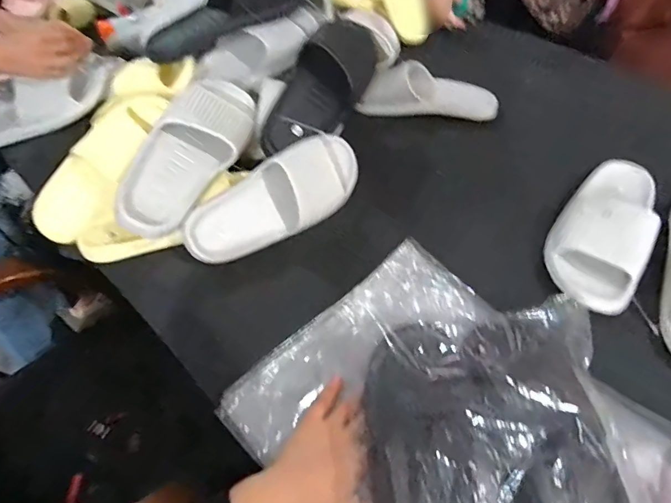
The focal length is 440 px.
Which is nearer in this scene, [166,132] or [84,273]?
[166,132]

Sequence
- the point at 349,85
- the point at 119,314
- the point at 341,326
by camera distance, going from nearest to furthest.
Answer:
the point at 341,326 → the point at 349,85 → the point at 119,314

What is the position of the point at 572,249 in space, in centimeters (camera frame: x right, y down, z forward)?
(30.8, -0.2, 55.4)

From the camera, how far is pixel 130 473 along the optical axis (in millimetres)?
853

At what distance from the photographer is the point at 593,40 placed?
3.701ft

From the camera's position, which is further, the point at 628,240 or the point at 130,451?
the point at 130,451

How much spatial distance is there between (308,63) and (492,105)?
13.88 inches

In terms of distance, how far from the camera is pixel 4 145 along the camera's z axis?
0.831 metres

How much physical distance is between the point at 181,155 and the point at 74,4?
0.988m

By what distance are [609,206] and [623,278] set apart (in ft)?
0.319

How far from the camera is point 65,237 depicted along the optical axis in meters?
0.659

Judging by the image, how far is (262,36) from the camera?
2.309 ft

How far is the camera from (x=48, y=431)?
2.847ft

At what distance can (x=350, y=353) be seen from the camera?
1.629ft

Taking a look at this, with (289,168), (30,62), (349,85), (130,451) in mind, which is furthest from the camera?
(130,451)

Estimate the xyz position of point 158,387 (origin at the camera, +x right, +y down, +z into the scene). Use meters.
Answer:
(-0.371, 0.289, 0.946)

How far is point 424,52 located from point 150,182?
0.713 m

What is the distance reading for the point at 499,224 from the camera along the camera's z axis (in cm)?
69.0

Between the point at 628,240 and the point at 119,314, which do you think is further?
the point at 119,314

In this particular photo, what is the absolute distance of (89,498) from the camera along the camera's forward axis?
0.816 meters

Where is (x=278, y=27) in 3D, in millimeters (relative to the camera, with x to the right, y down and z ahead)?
(-86, -347, 706)

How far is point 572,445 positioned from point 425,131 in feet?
1.932

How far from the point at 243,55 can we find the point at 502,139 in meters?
0.460
